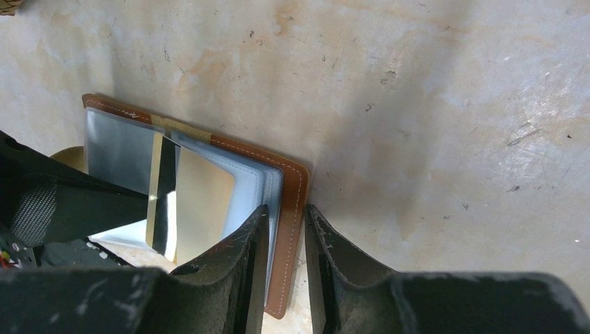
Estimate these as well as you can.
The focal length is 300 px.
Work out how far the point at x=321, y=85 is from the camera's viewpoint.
5.0 in.
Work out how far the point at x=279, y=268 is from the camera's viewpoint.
6.6 in.
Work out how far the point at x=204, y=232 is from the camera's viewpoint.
6.8 in.
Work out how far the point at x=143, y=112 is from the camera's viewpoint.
6.8 in.
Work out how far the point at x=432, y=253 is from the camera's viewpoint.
5.2 in.
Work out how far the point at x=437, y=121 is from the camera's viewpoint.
4.4 in.
